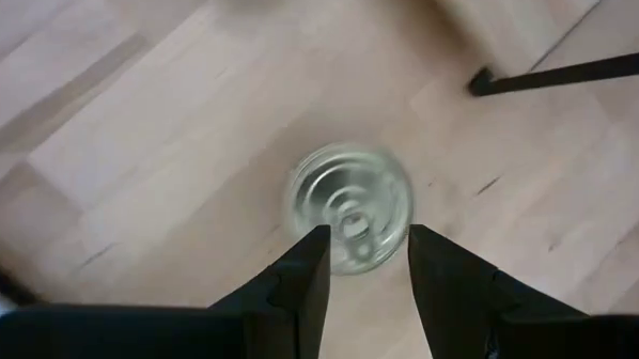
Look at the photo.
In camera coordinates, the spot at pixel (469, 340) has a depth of 6 centimeters.
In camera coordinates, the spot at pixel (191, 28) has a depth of 23 centimeters.
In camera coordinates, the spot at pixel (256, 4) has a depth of 23 centimeters.
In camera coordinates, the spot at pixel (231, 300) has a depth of 6 centimeters.
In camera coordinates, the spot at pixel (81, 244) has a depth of 23 centimeters.
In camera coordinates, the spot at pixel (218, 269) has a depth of 25 centimeters.
